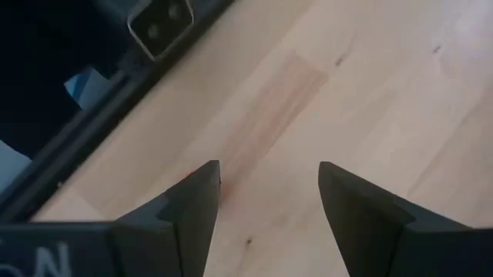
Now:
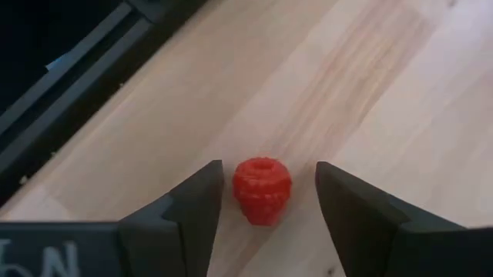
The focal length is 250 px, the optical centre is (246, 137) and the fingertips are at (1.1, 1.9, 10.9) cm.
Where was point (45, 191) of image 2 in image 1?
[73, 191]
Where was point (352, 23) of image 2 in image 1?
[269, 78]
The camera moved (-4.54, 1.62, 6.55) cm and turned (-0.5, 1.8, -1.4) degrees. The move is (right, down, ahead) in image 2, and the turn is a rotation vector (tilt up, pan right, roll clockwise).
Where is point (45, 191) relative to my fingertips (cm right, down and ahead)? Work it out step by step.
Match in image 1: (73, 191)
Lens distortion: too large to triangulate
Depth ~ 10.9 cm
Right of the camera = (x - centre x) * depth / focal length = (45 - 246) * 10.9 / 250 = -8.8 cm
Down from the camera = (y - centre y) * depth / focal length = (191 - 137) * 10.9 / 250 = 2.4 cm
Offset = (right, down, depth) - fingertips = (-8.8, 2.4, 10.9) - (1.1, 1.9, 10.9) = (-9.9, 0.5, 0.0) cm
Would closing now pinch that exact spot? no
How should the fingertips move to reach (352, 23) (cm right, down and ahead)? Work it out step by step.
Match in image 1: (269, 78)
Lens distortion: small
Without the rotation = (269, 78) rotated by (0.5, -1.8, 1.4) degrees = (263, 76)
Shift in x = 263 - 352 = -89 px
Pixels from centre = 263 - 246 = 17 px
Depth = (focal length * move right - pixels from centre * move ahead) / shift = (250 * (-4.54) - 17 * 6.55) / (-89) = (-1135 - 111.35) / (-89) = -1246.35 / (-89) = 14.0 cm
Right of the camera = (x - centre x) * depth / focal length = (352 - 246) * 14.0 / 250 = 5.9 cm
Down from the camera = (y - centre y) * depth / focal length = (23 - 137) * 14.0 / 250 = -6.4 cm
Offset = (right, down, depth) - fingertips = (5.9, -6.4, 14.0) - (1.1, 1.9, 10.9) = (4.8, -8.3, 3.1) cm
Would closing now pinch that exact spot? no
